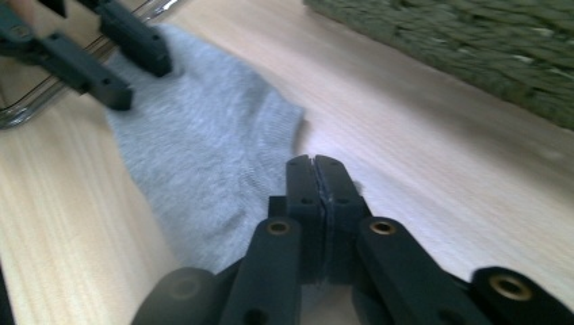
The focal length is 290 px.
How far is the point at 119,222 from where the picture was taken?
13.4 cm

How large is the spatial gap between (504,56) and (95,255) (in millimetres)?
180

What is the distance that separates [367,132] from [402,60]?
40mm

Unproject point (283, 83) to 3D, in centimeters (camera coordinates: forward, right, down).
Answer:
(14.5, -0.1, -3.9)

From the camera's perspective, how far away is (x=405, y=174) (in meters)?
0.110

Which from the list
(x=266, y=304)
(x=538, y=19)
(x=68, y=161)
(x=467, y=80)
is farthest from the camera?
(x=68, y=161)

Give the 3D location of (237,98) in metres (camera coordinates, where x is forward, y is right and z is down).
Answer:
(0.129, -0.021, -0.028)

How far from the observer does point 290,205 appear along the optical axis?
0.073m

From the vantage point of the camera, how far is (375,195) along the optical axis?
0.359 feet

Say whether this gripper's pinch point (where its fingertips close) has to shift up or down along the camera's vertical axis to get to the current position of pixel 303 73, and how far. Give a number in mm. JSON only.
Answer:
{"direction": "up", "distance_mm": 52}

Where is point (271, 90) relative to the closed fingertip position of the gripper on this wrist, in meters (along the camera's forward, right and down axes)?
(0.023, -0.016, -0.042)

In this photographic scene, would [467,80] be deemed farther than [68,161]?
No

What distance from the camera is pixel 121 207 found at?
0.449ft

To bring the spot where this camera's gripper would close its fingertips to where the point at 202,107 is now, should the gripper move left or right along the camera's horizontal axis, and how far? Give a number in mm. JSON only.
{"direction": "left", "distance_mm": 48}

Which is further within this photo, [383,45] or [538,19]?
[383,45]

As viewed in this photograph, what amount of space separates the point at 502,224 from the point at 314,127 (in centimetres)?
7.6

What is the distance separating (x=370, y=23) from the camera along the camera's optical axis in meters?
0.136

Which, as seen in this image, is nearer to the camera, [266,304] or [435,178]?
[266,304]

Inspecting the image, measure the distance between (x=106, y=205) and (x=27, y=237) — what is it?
4.4 cm

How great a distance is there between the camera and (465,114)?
0.114 m

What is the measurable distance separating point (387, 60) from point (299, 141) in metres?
0.058

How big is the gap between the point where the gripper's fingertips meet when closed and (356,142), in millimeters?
27

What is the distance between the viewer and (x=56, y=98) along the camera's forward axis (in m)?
0.187

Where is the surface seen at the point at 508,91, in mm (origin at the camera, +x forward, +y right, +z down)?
(108, 82, -26)

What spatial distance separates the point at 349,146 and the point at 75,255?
0.132 meters

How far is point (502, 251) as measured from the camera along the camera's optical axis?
0.092 meters

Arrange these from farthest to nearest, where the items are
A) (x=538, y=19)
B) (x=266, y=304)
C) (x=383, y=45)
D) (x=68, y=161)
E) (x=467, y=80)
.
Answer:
(x=68, y=161)
(x=383, y=45)
(x=467, y=80)
(x=538, y=19)
(x=266, y=304)
